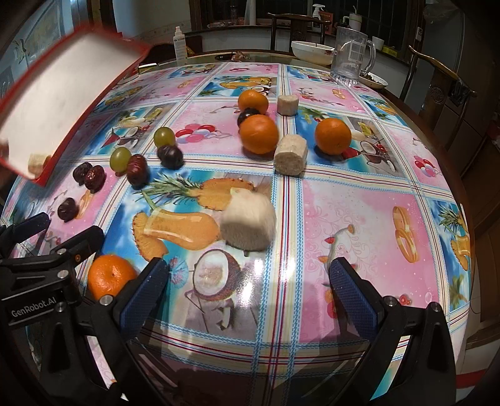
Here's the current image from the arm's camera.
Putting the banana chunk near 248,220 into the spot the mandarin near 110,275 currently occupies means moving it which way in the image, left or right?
Left
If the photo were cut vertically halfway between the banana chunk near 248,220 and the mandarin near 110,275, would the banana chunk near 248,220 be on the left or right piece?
Right
